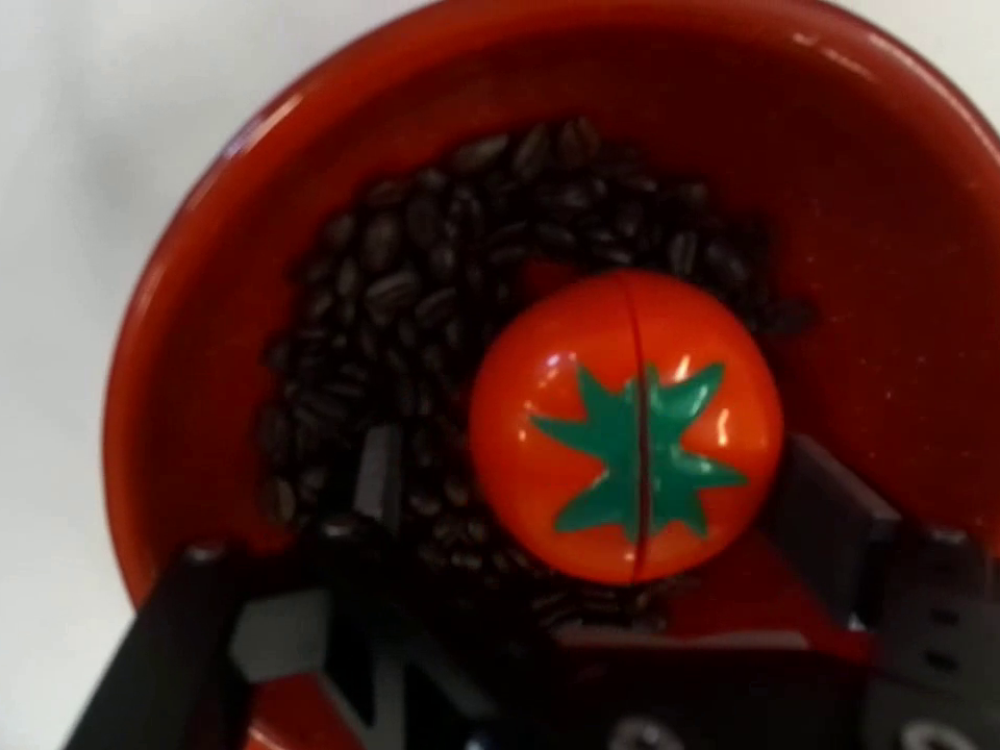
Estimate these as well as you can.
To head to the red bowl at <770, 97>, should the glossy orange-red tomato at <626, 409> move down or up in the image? up
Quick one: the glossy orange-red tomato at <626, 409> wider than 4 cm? yes
